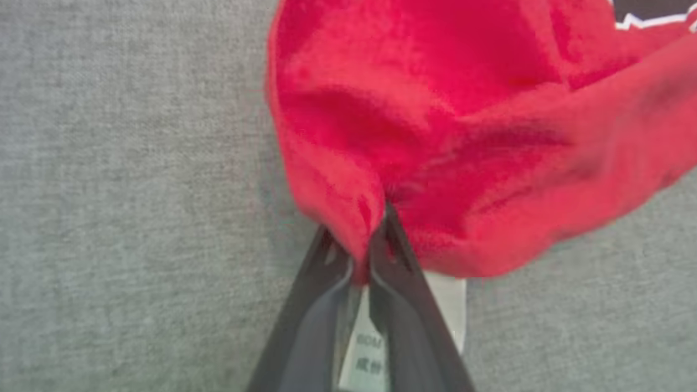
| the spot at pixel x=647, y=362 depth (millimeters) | 112 |
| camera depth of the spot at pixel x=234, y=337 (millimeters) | 90 |
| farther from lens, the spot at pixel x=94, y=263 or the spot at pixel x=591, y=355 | spot at pixel x=591, y=355 |
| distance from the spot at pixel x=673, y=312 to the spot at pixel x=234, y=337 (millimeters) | 124 |
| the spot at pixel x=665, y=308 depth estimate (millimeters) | 118 |
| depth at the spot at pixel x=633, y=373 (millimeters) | 110 |
